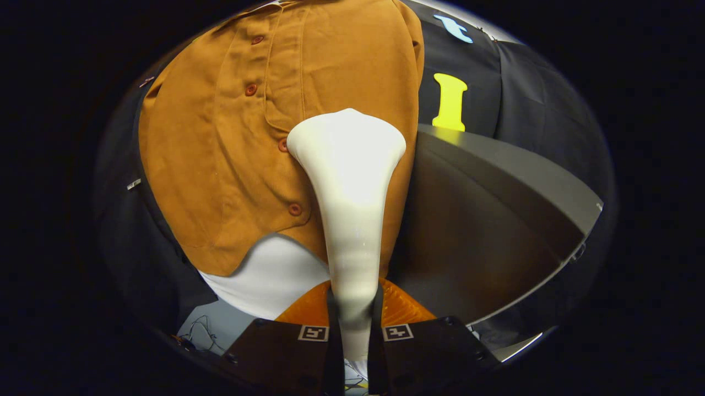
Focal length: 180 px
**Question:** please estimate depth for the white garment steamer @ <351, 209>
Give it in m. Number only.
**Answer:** 0.107

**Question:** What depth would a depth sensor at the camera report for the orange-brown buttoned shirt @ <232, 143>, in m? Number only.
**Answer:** 0.141

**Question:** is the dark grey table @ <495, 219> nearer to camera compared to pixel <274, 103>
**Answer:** yes

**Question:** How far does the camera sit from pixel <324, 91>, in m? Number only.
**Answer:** 0.137

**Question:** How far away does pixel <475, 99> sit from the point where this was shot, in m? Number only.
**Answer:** 0.536

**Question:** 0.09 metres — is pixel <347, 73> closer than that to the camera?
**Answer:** no

